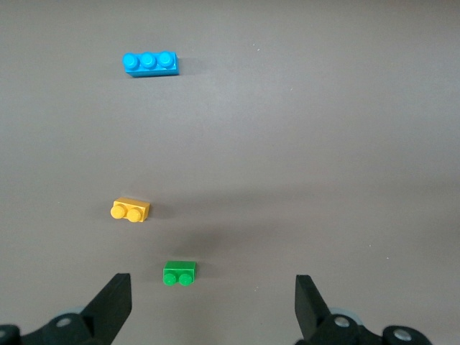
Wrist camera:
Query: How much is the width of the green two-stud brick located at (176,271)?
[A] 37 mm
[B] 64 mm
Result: B
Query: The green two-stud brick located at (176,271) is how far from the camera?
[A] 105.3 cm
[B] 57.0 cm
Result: B
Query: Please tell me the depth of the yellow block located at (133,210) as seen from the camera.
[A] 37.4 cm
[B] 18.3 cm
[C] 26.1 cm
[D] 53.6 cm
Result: D
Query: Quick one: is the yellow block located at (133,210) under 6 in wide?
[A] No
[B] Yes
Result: B
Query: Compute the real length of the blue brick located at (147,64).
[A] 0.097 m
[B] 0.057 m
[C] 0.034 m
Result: A
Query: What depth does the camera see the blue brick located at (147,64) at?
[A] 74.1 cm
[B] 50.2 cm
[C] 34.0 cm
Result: B
